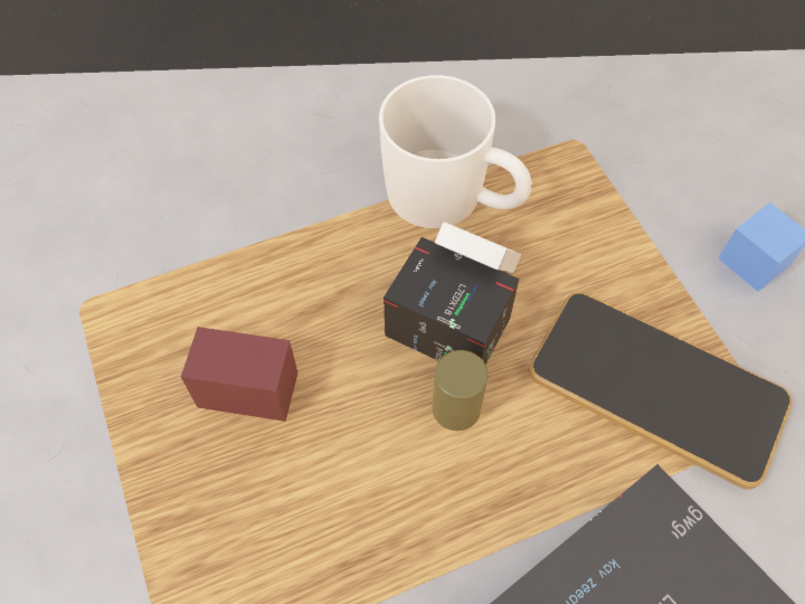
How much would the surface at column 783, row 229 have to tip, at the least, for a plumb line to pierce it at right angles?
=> 0°.
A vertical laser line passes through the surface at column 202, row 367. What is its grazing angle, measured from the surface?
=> 90°.
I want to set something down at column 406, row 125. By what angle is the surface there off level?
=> 87°.
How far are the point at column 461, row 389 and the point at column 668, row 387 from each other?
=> 0.13 meters.
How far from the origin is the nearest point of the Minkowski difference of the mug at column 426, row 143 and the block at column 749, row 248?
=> 0.13 meters.
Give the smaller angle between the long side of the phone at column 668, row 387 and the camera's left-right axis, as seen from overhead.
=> 31°.
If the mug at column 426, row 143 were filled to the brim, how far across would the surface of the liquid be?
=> 0.07 meters.
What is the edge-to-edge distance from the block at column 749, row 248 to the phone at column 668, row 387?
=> 0.06 meters.
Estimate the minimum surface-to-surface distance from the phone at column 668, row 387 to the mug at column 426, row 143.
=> 0.07 meters.
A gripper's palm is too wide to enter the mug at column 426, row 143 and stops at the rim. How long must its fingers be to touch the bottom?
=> 0.07 meters.
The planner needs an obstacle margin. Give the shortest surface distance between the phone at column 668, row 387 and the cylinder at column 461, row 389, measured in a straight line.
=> 0.04 meters.
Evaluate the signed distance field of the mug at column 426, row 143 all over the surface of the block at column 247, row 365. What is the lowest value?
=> 0.13 meters.
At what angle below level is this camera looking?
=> 59°.
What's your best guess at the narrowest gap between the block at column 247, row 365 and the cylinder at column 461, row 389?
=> 0.08 meters.
